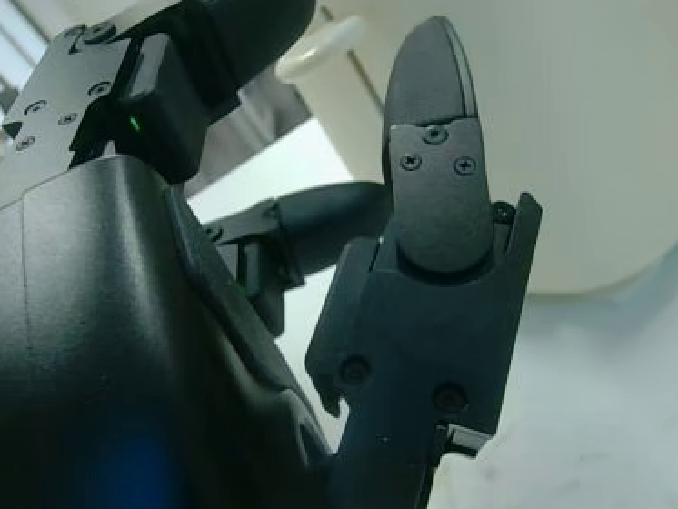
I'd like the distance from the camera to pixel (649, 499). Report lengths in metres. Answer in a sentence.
It's roughly 0.144 m from the lens.

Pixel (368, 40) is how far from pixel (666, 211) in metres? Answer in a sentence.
They're about 0.112 m apart.

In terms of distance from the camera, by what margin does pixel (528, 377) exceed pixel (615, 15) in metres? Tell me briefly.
About 0.035 m further away.

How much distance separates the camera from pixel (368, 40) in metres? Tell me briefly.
Maybe 0.179 m.

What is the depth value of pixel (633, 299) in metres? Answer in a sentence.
I'd say 0.198 m.

